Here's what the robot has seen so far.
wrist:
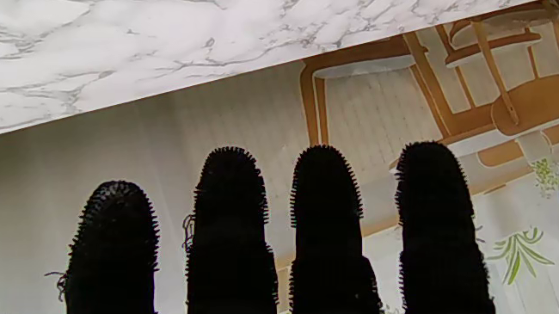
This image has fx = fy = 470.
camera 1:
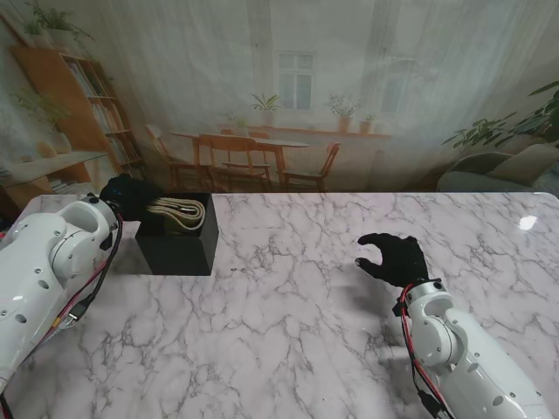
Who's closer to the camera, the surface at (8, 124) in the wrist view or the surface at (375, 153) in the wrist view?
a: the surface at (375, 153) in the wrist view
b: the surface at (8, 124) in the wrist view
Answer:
b
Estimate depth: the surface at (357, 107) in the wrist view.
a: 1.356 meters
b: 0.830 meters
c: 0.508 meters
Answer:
c
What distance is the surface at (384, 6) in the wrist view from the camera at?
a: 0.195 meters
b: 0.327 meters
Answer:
b
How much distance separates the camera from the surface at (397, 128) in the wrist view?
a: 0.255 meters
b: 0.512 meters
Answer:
b
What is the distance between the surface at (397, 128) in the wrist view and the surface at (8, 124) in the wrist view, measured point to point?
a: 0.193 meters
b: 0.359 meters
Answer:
b
